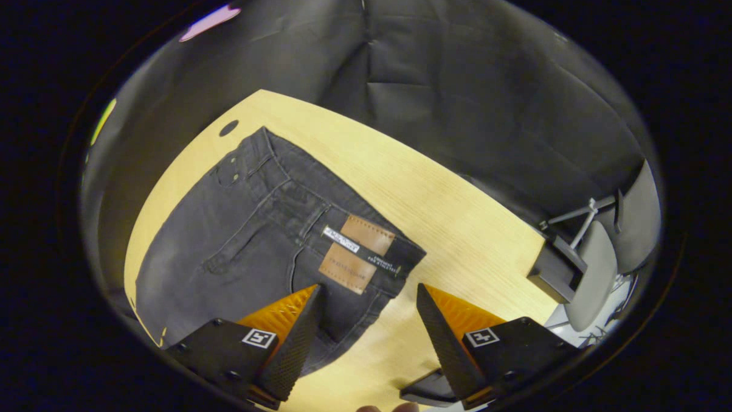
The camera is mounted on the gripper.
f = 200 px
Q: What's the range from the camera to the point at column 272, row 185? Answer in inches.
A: 7.9 in
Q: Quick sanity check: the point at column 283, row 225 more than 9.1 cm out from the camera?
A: yes
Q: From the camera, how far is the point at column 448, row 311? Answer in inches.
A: 3.6 in
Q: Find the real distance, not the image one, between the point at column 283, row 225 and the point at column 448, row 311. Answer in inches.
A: 6.3 in
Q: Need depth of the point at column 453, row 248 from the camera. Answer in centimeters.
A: 14.9 cm
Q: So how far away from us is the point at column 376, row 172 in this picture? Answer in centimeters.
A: 19.6 cm
